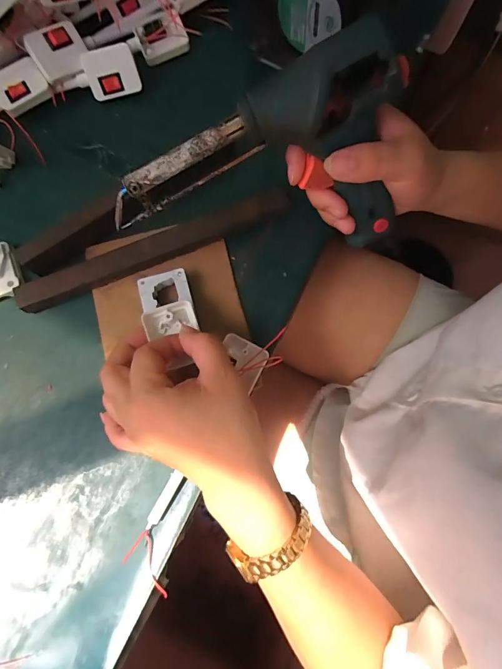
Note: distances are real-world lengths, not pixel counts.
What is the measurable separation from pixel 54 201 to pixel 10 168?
5.5 centimetres

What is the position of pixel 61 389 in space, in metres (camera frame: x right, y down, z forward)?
(-0.152, 0.044, 0.290)

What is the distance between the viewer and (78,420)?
11.16 inches

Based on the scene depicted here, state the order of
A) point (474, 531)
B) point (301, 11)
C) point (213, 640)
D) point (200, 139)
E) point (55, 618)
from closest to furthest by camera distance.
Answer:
point (474, 531) < point (200, 139) < point (55, 618) < point (301, 11) < point (213, 640)

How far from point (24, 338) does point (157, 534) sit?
0.189m

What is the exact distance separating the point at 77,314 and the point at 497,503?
30.6 centimetres

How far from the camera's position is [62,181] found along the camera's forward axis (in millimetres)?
331

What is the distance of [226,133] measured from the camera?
21.3 centimetres

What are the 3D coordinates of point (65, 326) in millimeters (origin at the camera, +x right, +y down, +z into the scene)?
(-155, -7, 302)

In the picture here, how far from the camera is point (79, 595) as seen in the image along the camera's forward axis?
10.04 inches

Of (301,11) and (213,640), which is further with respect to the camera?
(213,640)

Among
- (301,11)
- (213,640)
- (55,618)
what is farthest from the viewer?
(213,640)

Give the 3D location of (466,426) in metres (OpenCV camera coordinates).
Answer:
(0.118, 0.050, 0.197)

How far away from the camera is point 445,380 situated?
0.237 meters

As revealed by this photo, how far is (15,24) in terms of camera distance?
323 millimetres

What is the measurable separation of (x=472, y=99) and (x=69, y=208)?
875mm

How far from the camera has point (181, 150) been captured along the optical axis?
0.217 metres

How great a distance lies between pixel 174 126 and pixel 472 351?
310mm

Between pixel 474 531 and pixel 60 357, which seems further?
pixel 60 357

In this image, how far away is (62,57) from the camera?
1.074ft

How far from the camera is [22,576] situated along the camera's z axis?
258 millimetres

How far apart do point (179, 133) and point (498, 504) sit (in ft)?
1.157
